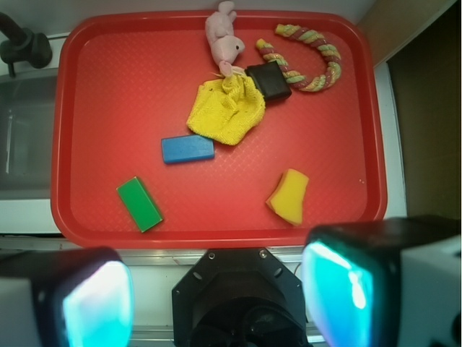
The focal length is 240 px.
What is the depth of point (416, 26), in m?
0.223
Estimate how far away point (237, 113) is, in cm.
28.3
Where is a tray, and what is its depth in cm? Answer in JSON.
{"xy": [94, 87], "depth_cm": 29.9}
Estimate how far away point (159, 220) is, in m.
0.271
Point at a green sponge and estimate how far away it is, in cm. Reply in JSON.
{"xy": [141, 204], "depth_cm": 27.3}
